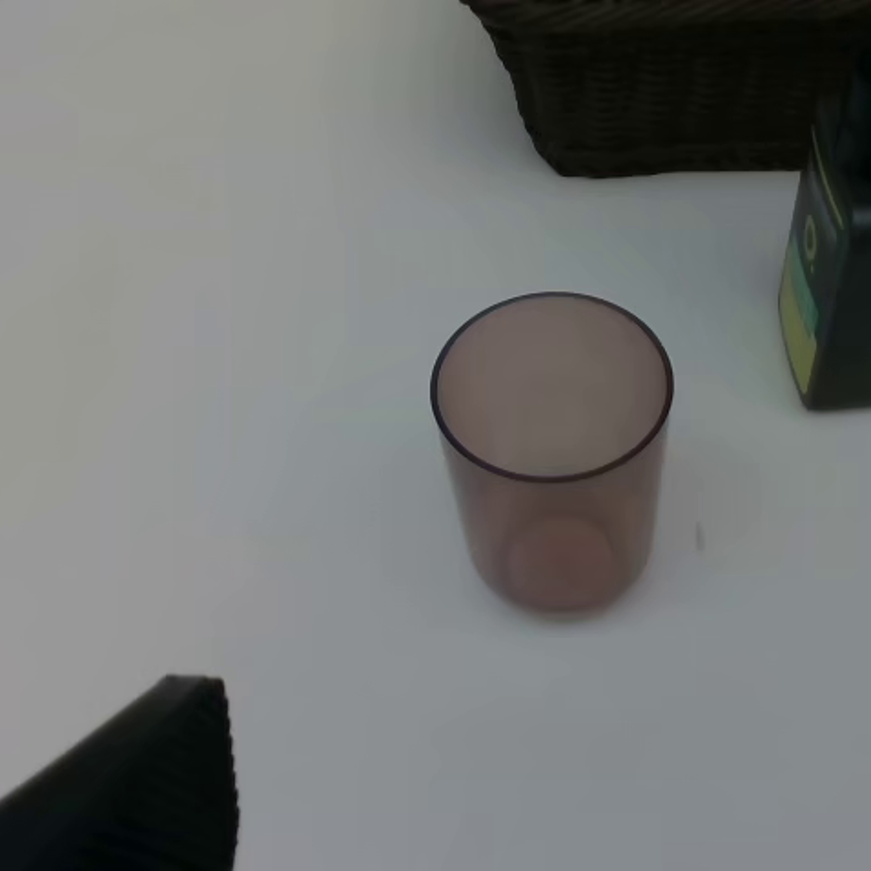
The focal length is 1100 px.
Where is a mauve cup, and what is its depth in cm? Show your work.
Location: (554, 383)
Opposite edges: (551, 294), (551, 611)
Apparent size = 611 - 294 = 317 px
Actual size: about 10.3 cm
Distance = focal length * actual size / apparent size = 1100 * 10.3 / 317 = 35.7 cm
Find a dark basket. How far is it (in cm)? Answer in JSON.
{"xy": [636, 86], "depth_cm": 45.1}
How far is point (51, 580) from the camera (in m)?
0.381
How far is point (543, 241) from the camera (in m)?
0.478
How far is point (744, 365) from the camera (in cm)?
43.6
